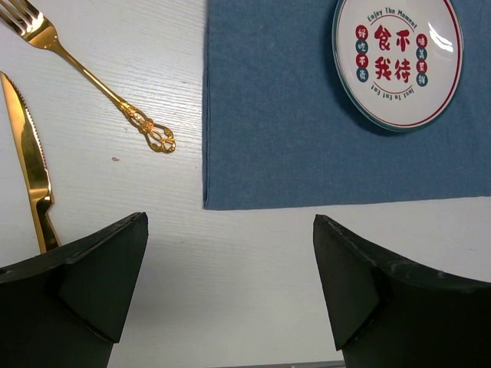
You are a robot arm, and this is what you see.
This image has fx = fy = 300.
Given the gripper's current pointing direction, how far ahead of the fingertips is the fork at [26, 21]? Round it.
19 centimeters
Please say if the blue cloth at [288, 142] is on the left or right of the tool.
right
What's the fingertip-to-target distance if the target is the gold knife at [28, 145]? Round it.
22 centimeters
Is the fork at [26, 21] rightward of where the gripper currently is?
no
The blue cloth at [288, 142] — depth? Round it.
34 centimeters
